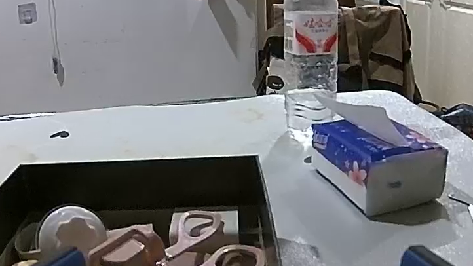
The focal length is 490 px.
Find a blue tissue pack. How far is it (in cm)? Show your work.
Pixel: (380, 175)
Edges: (376, 214), (380, 138)
Apparent span = sqrt((380 - 376)^2 + (214 - 138)^2) = 76 px
Physical span ≈ 6.5 cm
Distance from the camera = focal length * physical span / apparent span = 490 * 6.5 / 76 = 41.9 cm
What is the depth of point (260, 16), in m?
1.361
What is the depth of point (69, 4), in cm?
125.4
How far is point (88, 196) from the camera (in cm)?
36.7
